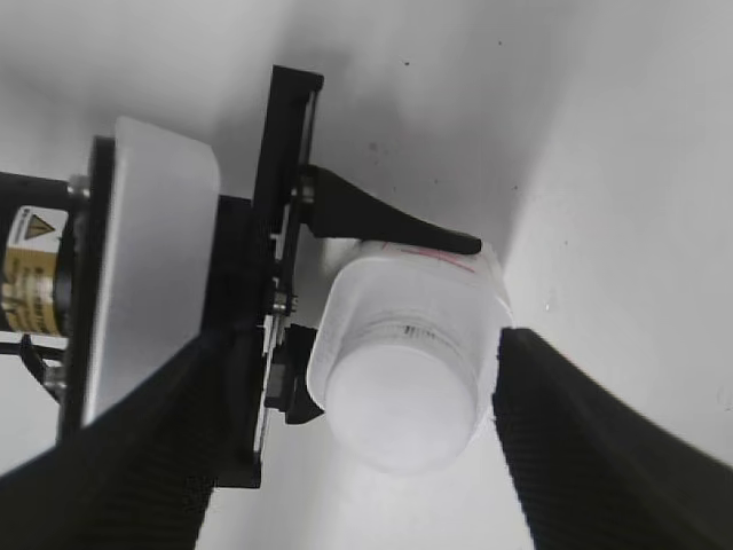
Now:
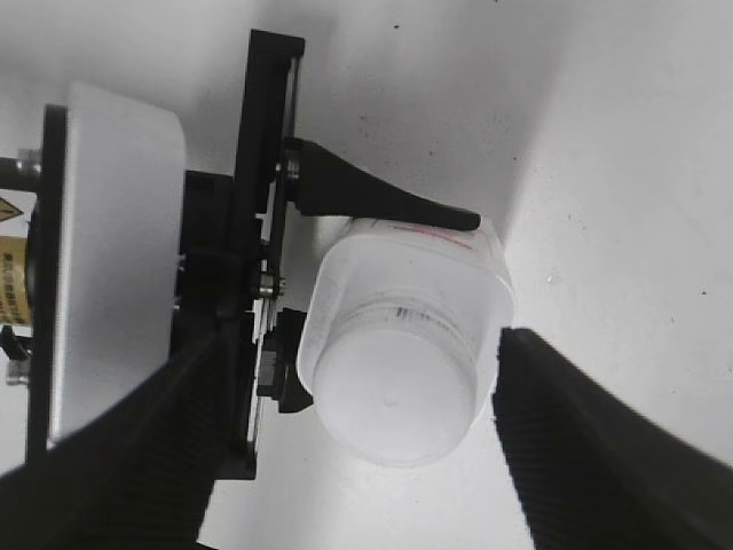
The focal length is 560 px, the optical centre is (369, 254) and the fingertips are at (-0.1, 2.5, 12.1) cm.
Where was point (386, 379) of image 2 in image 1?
[394, 391]
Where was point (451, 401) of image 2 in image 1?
[453, 414]
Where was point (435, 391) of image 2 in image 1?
[439, 404]
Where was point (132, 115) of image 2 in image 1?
[174, 146]
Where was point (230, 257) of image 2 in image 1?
[249, 273]
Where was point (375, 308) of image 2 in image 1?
[384, 326]
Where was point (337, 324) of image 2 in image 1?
[347, 340]
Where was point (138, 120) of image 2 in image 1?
[180, 152]
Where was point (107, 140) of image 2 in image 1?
[151, 169]
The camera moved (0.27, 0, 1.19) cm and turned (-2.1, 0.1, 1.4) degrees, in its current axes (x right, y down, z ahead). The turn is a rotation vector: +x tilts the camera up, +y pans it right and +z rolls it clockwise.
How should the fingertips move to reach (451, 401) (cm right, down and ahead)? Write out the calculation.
Match in image 1: (453, 414)
Lens distortion: small, but the shift is too small to rely on once the turn is undone
Depth by eye ~ 13.0 cm
Right of the camera = (x - centre x) * depth / focal length = (451 - 369) * 13.0 / 560 = 1.9 cm
Down from the camera = (y - centre y) * depth / focal length = (401 - 254) * 13.0 / 560 = 3.4 cm
Offset = (right, down, depth) - fingertips = (1.9, 3.4, 13.0) - (-0.1, 2.5, 12.1) = (2.0, 0.9, 0.9) cm
Would closing now pinch that exact spot? maybe
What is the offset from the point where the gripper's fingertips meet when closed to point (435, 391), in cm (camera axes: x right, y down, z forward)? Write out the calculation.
Match in image 1: (439, 404)
Lens distortion: small
Corrected for the turn = (439, 404) rotated by (2.1, -0.1, -1.4) degrees = (441, 380)
Shift in y = 380 - 391 = -11 px
Pixels from centre = 380 - 254 = 126 px
Depth = (focal length * move down - pixels from centre * move ahead) / shift = (560 * 0 - 126 * 1.19) / (-11) = (0 - 149.94) / (-11) = -149.94 / (-11) = 13.6 cm
Right of the camera = (x - centre x) * depth / focal length = (435 - 369) * 13.6 / 560 = 1.6 cm
Down from the camera = (y - centre y) * depth / focal length = (391 - 254) * 13.6 / 560 = 3.3 cm
Offset = (right, down, depth) - fingertips = (1.6, 3.3, 13.6) - (-0.1, 2.5, 12.1) = (1.7, 0.8, 1.5) cm
Would closing now pinch that exact spot? maybe
